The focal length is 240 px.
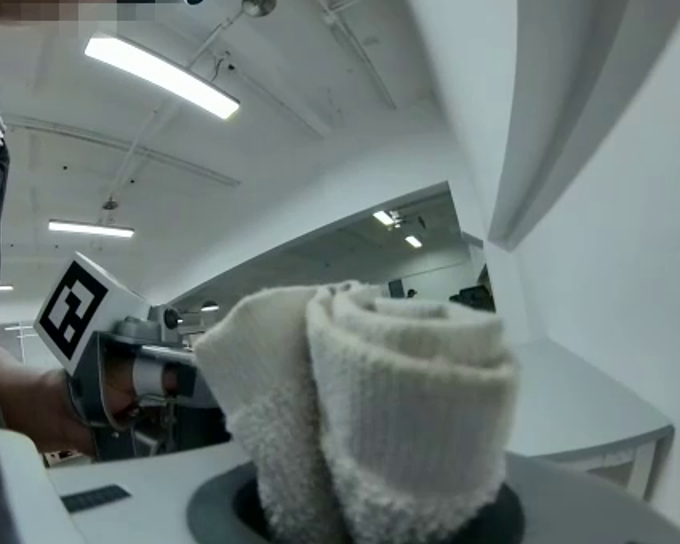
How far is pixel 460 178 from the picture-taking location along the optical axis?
6.289 ft

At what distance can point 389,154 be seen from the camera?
93.61 inches

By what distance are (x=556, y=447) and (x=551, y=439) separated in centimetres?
3.1

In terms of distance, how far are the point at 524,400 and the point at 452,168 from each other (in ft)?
6.630

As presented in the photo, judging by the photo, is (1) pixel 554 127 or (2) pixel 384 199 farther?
(2) pixel 384 199

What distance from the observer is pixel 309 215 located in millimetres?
2823

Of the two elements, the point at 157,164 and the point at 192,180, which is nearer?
the point at 157,164

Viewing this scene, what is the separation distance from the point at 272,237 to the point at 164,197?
92.84 inches

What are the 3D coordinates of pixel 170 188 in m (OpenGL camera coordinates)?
(-2.735, 1.418, -3.493)

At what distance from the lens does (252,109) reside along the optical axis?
7.958ft

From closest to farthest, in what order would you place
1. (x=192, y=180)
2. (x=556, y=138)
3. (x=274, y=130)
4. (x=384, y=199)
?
(x=556, y=138) → (x=384, y=199) → (x=274, y=130) → (x=192, y=180)

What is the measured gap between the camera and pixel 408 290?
253.16 inches

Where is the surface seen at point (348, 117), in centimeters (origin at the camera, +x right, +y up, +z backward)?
(6.8, 186.2, -271.1)

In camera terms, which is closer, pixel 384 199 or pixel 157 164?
pixel 384 199

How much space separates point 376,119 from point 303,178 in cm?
110.2

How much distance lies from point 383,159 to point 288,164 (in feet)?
4.397

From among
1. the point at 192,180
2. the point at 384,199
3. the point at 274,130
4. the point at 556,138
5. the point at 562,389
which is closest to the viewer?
the point at 562,389

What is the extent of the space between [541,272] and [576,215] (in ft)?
1.898

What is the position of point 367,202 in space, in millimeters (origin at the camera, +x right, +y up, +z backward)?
(271, 718, -2447)

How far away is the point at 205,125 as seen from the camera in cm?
246.1

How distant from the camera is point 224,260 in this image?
3.639 m

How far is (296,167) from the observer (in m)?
3.031

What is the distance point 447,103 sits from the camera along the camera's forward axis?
1.563 m
